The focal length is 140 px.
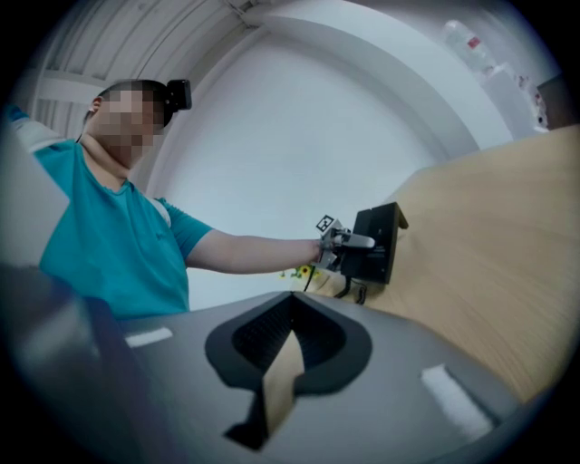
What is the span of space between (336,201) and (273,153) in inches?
18.90

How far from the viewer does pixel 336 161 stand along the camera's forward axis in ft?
2.282

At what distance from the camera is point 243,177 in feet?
2.816

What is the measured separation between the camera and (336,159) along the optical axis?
694mm

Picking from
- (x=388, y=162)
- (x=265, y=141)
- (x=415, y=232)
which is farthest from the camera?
(x=265, y=141)

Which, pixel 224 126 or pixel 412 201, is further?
pixel 224 126

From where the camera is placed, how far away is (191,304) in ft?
4.573

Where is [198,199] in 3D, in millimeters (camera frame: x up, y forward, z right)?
(244, 1006, -775)

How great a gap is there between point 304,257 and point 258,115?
37.15 inches

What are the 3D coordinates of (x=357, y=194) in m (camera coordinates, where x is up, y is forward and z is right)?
(0.192, 0.705, 0.364)

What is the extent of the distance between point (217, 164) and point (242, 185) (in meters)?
0.291

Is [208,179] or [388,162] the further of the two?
[208,179]

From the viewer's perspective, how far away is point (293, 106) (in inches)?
26.74

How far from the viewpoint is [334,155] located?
69.1 centimetres

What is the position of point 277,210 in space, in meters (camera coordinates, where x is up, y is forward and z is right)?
(0.115, 0.847, -0.087)

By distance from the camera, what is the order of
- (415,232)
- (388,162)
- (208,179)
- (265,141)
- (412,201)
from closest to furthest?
(415,232) < (412,201) < (388,162) < (265,141) < (208,179)

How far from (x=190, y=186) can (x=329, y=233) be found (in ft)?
4.039

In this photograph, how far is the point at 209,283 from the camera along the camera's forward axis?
3.877 ft

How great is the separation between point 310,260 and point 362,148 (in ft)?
2.251

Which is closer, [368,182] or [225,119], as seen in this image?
[368,182]

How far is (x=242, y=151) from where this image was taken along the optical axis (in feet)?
2.695

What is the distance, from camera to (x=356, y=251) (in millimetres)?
299

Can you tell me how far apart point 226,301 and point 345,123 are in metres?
1.703
